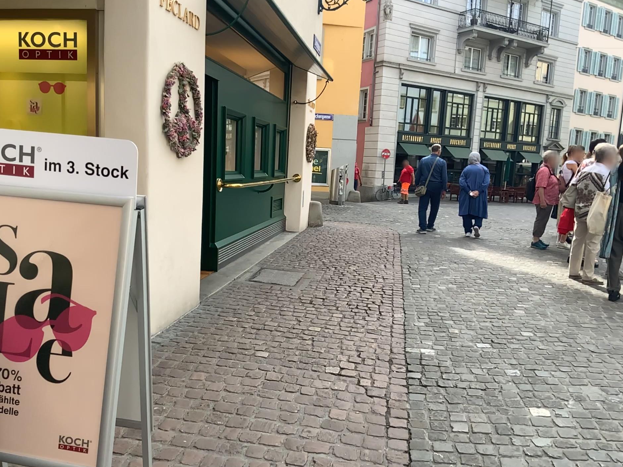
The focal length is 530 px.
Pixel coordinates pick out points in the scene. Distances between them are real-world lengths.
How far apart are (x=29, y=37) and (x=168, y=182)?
4.17 ft

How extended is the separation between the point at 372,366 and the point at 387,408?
579 millimetres

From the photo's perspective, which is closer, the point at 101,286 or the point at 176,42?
the point at 101,286

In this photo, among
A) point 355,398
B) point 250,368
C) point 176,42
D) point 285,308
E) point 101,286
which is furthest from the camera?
point 285,308

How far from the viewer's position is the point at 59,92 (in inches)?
147

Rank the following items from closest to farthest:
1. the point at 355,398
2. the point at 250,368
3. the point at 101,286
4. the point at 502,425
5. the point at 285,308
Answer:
the point at 101,286, the point at 502,425, the point at 355,398, the point at 250,368, the point at 285,308

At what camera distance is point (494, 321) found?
14.8 feet

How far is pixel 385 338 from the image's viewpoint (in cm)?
403

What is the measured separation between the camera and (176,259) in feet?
12.9

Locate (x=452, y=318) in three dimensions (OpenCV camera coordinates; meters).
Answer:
(1.21, 0.74, 4.57)

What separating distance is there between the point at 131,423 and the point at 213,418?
733mm

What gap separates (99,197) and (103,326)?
0.41m

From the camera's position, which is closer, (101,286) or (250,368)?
(101,286)

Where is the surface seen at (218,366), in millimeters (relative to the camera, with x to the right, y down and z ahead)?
(-580, 827, 3303)

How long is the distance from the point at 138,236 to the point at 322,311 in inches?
120

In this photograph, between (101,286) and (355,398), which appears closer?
(101,286)

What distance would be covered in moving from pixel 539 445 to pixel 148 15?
3.28m

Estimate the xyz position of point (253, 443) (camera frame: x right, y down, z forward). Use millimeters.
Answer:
(-270, 973, 2460)

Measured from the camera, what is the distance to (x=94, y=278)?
1677 mm

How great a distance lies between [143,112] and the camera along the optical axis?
11.1ft

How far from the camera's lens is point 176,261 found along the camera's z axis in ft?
12.9

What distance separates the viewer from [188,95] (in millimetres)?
3878

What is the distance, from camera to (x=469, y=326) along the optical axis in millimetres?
4366
